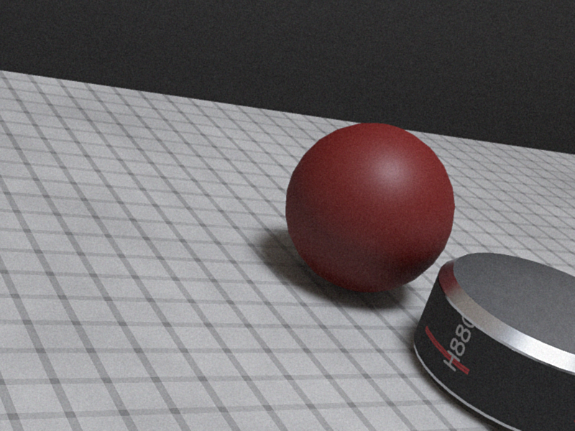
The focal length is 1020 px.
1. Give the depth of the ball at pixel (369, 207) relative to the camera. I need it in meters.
0.369 m
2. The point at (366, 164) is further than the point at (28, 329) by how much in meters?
0.064 m
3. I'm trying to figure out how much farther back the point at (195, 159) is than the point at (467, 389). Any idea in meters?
0.155 m
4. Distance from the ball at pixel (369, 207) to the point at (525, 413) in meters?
0.091 m
